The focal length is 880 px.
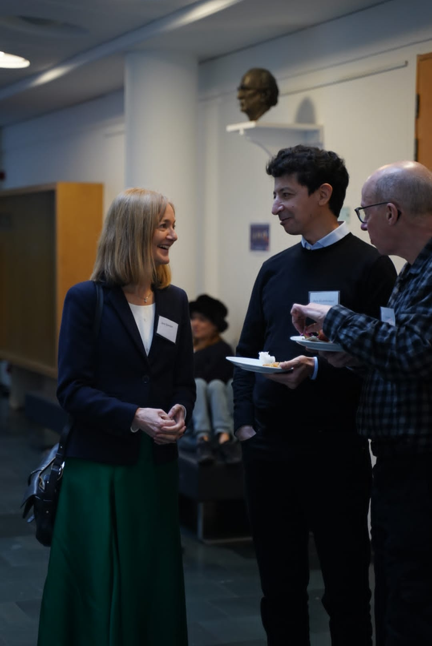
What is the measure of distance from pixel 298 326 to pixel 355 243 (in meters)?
0.39

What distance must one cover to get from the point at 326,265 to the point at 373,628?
1.90 meters

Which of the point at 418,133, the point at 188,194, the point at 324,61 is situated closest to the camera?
the point at 418,133

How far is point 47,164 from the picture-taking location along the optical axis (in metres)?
9.55

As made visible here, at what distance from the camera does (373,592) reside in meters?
4.38

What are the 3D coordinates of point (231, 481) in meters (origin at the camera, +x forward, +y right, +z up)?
(5.02, 0.09, -0.90)

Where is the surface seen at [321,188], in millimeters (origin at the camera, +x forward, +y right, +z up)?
(2646, 316, 406)

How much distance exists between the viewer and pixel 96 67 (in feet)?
21.8

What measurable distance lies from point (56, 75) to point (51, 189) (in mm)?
1224

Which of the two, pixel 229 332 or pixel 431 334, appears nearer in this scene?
pixel 431 334

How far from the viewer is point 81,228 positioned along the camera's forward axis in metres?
7.85

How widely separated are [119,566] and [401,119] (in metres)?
2.82

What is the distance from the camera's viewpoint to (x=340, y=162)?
2.68 meters

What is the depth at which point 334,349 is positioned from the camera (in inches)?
90.0

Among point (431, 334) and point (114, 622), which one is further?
point (114, 622)

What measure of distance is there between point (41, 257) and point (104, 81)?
6.79 ft

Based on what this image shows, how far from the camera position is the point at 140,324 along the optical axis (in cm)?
271

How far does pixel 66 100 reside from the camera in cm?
843

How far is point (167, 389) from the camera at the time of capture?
109 inches

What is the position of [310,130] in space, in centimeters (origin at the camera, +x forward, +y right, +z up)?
(522, 56, 114)

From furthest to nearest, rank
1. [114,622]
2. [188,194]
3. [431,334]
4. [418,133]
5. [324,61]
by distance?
[188,194], [324,61], [418,133], [114,622], [431,334]

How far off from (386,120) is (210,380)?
196 centimetres

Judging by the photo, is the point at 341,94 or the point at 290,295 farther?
the point at 341,94
